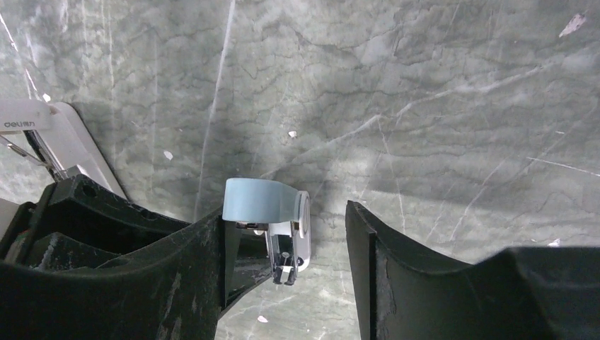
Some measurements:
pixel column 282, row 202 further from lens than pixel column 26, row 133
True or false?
false
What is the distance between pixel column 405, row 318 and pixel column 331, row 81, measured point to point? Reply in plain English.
approx 10.8 centimetres
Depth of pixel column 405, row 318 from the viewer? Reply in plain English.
Approximately 6.2 centimetres.
